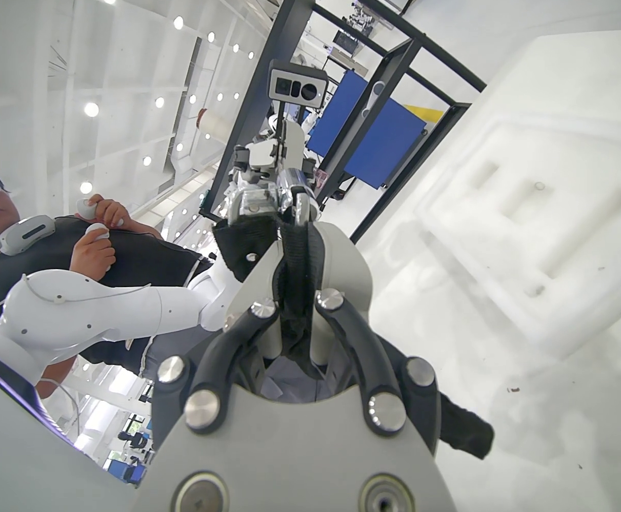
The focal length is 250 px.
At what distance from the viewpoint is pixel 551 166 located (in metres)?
0.253

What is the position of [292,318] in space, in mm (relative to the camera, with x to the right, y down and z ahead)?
(-9, 29, 115)

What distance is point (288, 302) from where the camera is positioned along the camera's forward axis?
11.4cm

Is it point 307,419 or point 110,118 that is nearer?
point 307,419

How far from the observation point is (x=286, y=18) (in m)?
0.533

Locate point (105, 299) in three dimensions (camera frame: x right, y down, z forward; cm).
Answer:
(-30.5, 6.5, 35.2)

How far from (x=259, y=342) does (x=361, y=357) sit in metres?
0.036

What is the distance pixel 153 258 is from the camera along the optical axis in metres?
0.660

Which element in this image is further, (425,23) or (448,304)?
(425,23)

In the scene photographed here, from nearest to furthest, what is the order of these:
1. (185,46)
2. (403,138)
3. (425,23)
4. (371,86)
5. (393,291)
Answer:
(393,291)
(371,86)
(403,138)
(425,23)
(185,46)

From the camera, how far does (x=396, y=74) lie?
56.8 cm

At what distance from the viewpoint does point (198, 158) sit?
17.059 ft

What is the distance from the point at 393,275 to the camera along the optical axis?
50.3 cm

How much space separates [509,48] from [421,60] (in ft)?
3.561

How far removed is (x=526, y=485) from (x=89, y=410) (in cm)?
625.7

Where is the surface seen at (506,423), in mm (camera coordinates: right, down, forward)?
(191, 163, 232)

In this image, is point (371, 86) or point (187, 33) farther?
point (187, 33)

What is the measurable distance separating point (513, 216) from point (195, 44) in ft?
20.362

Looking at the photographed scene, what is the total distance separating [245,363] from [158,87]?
19.414ft

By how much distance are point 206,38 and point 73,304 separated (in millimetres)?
6081

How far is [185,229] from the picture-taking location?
4940mm

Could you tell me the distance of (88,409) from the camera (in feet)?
13.601

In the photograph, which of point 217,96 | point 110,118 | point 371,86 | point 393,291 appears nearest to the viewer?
point 393,291
